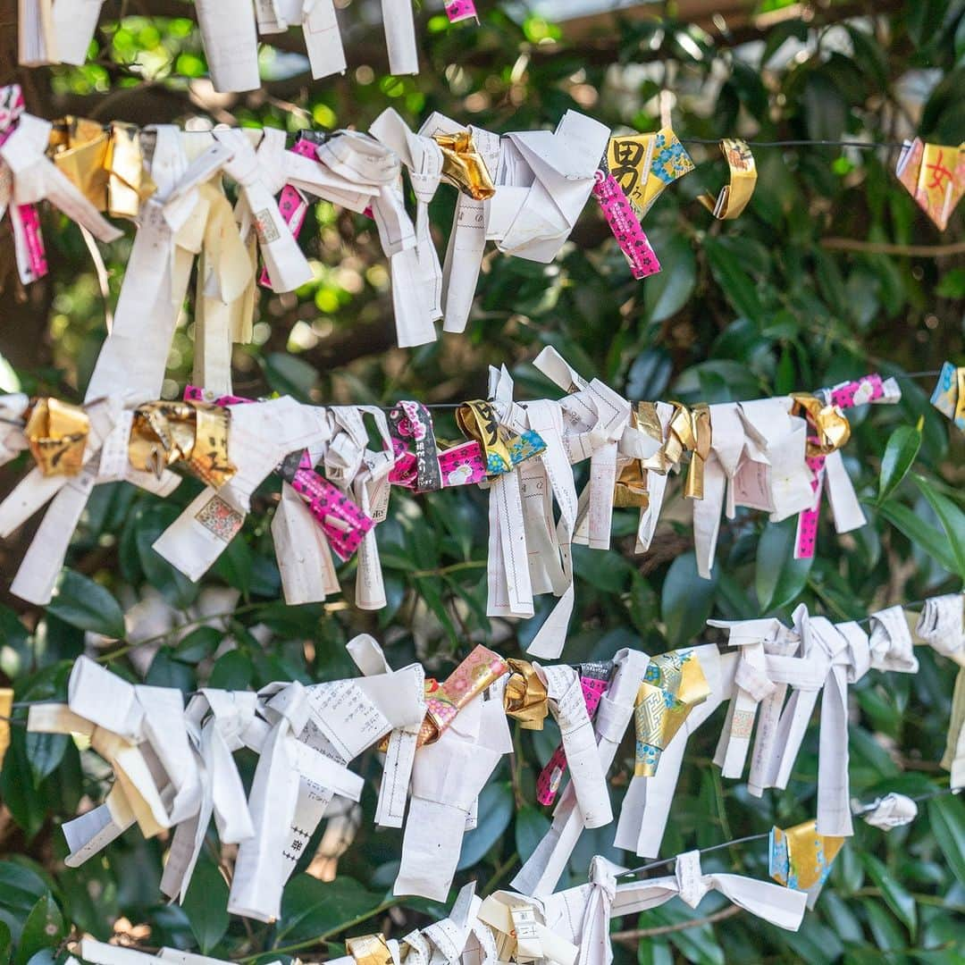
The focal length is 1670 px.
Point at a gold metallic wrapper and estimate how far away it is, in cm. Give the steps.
Position in the image: (665, 704)
Edge pixels: (637, 776), (687, 650)
Span in the image = sqrt((687 - 637)**2 + (776 - 650)**2) = 136 px
Physical span ~ 6.7 cm
Distance = focal length * physical span / span in the image = 1670 * 6.7 / 136 = 82.3 cm
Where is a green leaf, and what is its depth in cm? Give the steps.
Position in the image: (322, 907)
Edge pixels: (278, 920), (379, 895)
Span in the image = sqrt((379 - 278)**2 + (920 - 895)**2) = 104 px
Physical span ~ 5.4 cm
Distance = focal length * physical span / span in the image = 1670 * 5.4 / 104 = 86.7 cm
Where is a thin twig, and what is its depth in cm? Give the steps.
Position in the image: (674, 927)
Edge pixels: (611, 940), (742, 910)
Span in the image = sqrt((742 - 611)**2 + (940 - 910)**2) = 134 px
Physical span ~ 7.7 cm
Distance = focal length * physical span / span in the image = 1670 * 7.7 / 134 = 96.0 cm
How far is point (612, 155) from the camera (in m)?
0.773
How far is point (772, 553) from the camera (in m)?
0.928
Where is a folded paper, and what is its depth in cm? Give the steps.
Position in the image: (736, 183)
Edge pixels: (723, 219), (745, 141)
Span in the image = sqrt((745 - 723)**2 + (219 - 141)**2) = 81 px
Physical span ~ 3.9 cm
Distance = focal length * physical span / span in the image = 1670 * 3.9 / 81 = 80.4 cm
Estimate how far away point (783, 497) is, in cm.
84.9
